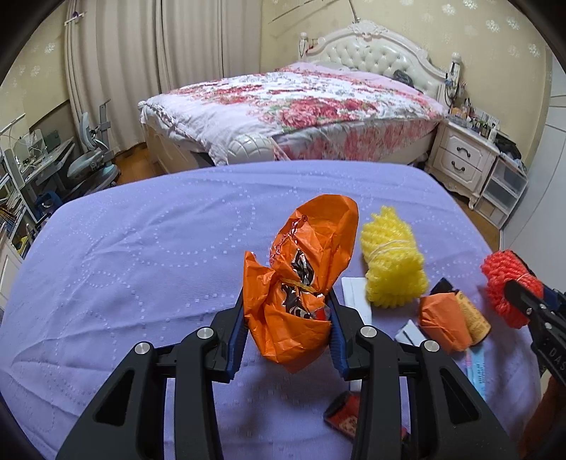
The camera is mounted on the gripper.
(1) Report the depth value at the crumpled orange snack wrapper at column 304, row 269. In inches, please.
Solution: 3.9 inches
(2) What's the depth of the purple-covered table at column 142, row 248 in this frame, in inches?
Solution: 7.7 inches
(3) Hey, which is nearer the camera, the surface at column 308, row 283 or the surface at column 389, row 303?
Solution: the surface at column 308, row 283
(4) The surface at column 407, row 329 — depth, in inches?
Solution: 5.1 inches
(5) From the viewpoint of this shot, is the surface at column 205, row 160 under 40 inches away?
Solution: yes
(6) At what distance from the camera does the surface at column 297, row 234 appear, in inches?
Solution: 4.3 inches
